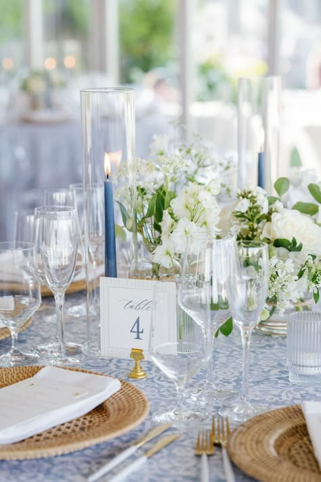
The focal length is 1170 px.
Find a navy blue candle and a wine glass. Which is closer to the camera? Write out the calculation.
Navy blue candle: pixel (110, 225), depth ≈ 168.9 cm
Wine glass: pixel (246, 311), depth ≈ 147.6 cm
Compare the depths: 147.6 < 168.9
Closer to the camera: wine glass
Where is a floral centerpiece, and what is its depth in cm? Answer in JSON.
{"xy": [175, 202], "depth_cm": 163.9}
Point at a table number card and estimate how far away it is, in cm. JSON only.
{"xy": [133, 314], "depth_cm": 166.2}
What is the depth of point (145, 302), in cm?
165.5
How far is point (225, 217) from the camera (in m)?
1.770
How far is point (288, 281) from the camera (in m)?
1.635
